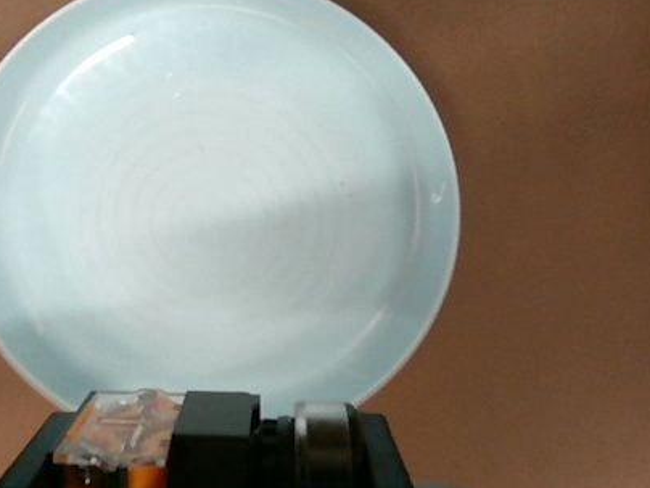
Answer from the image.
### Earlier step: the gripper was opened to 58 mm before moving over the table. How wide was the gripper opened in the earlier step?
The gripper was opened to 58 mm.

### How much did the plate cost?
Can't tell from the photo

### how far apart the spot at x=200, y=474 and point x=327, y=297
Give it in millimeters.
Around 136 millimetres.

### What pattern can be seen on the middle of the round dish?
Faint concentric rings

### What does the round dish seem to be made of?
It seems to be made of glazed ceramic.

